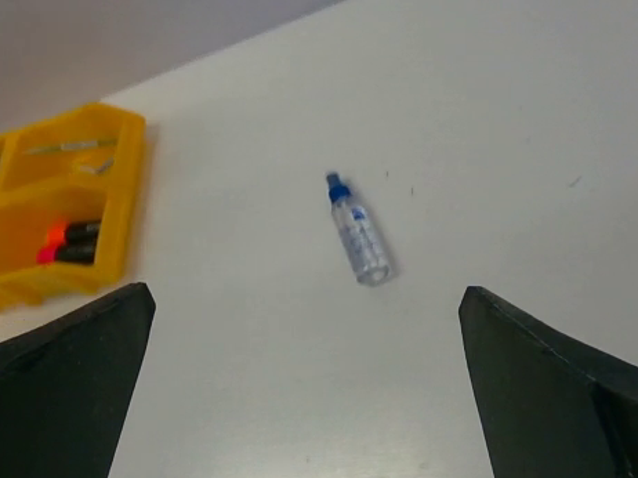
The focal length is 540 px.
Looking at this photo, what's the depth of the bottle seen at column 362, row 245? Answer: About 504 mm from the camera.
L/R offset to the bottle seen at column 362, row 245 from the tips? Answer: It's 40 mm to the right.
